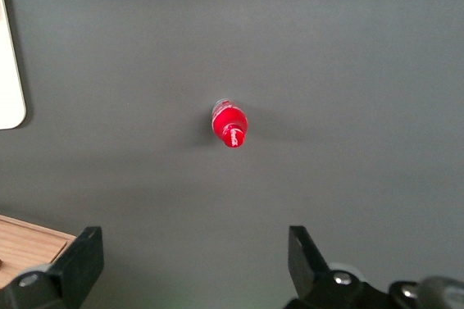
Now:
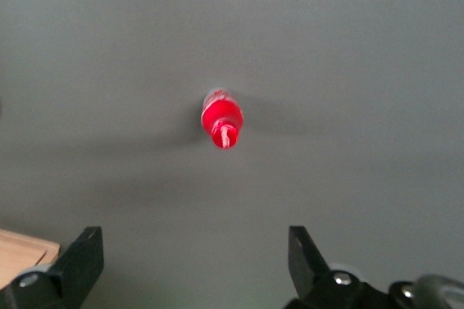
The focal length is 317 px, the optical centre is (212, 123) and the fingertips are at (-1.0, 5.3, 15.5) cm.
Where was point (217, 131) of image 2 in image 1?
[227, 133]
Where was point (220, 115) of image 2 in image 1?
[229, 121]
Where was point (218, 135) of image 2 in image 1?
[228, 137]
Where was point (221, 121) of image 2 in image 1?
[230, 125]
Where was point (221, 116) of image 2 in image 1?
[230, 121]
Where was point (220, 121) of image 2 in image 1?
[229, 125]
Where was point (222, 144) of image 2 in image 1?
[231, 144]
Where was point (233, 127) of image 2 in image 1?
[240, 130]
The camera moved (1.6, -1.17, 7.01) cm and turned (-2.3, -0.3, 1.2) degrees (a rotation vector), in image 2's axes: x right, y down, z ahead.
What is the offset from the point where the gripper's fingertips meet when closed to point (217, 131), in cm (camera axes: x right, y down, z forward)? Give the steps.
Match in image 1: (227, 133)
Lens distortion: small
Corrected for the turn = (227, 133) rotated by (2.3, 0.3, -1.2) degrees = (229, 120)
Shift in x = 229 - 217 = 12 px
Pixels from centre = 229 - 212 = 17 px
Depth = (focal length × move right - pixels from centre × move ahead) / shift = (317 × 1.6 - 17 × 7.01) / 12 = (507.2 - 119.17) / 12 = 388.03 / 12 = 32.3 cm
Right of the camera = (x - centre x) × depth / focal length = (217 - 212) × 32.3 / 317 = 0.5 cm
Down from the camera = (y - centre y) × depth / focal length = (131 - 123) × 32.3 / 317 = 0.8 cm
From the fingertips = (right, down, depth) - fingertips = (0.5, 0.8, 32.3) - (-1.0, 5.3, 15.5) = (1.5, -4.5, 16.8) cm
Would the fingertips close on that exact spot? no
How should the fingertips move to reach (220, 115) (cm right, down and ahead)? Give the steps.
Match in image 1: (229, 121)
Lens distortion: small, but there's too little parallax to triangulate reliably
Estimated depth ≈ 33.8 cm
Right of the camera = (x - centre x) × depth / focal length = (220 - 212) × 33.8 / 317 = 0.9 cm
Down from the camera = (y - centre y) × depth / focal length = (115 - 123) × 33.8 / 317 = -0.9 cm
From the fingertips = (right, down, depth) - fingertips = (0.9, -0.9, 33.8) - (-1.0, 5.3, 15.5) = (1.9, -6.2, 18.3) cm
Would the fingertips close on that exact spot? no
